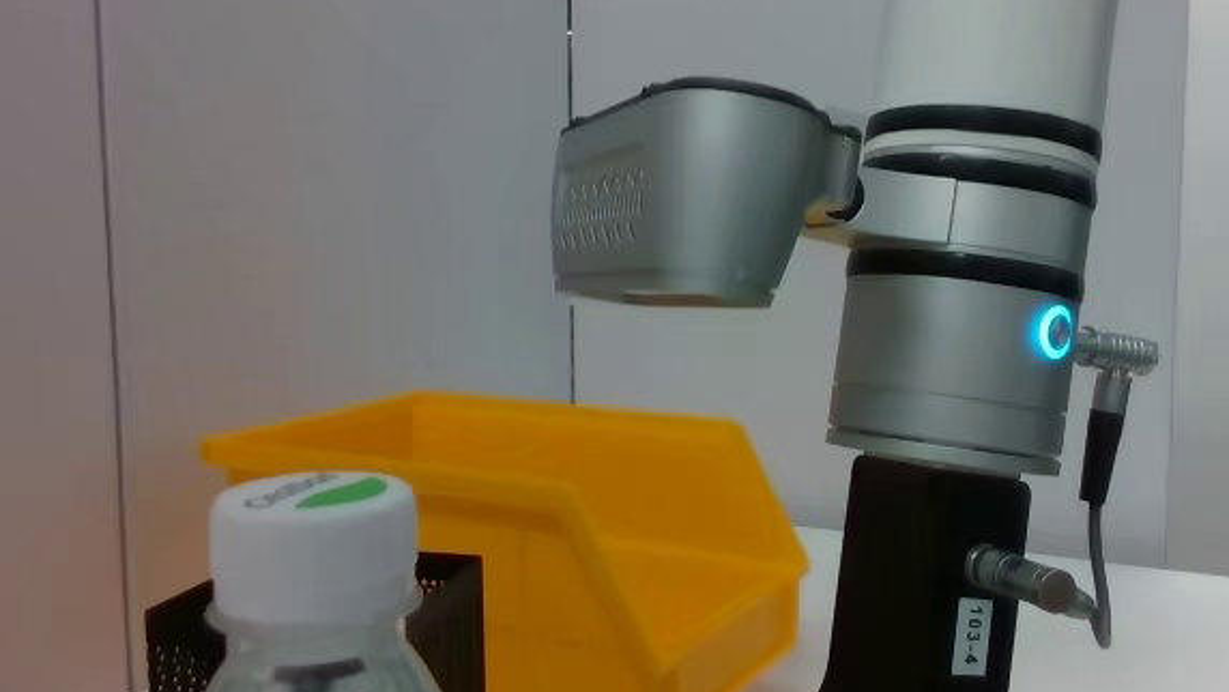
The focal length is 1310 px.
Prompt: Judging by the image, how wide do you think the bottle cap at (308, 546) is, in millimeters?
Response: Approx. 32 millimeters.

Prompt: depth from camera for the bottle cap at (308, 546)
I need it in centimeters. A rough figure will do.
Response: Approx. 21 centimeters.

